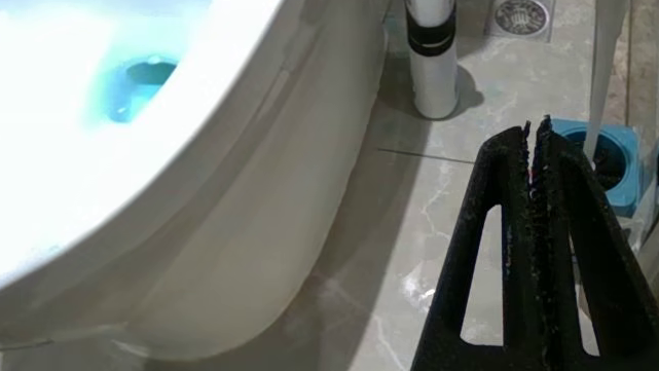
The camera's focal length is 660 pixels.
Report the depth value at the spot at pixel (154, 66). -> 72.2 centimetres.
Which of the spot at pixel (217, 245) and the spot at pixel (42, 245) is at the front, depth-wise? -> The spot at pixel (42, 245).
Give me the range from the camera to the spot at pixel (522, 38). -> 96.1 centimetres.
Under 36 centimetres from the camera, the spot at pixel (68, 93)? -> No.
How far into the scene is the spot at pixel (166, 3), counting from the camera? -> 68.2 centimetres.
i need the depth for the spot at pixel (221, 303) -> 69.9 centimetres.
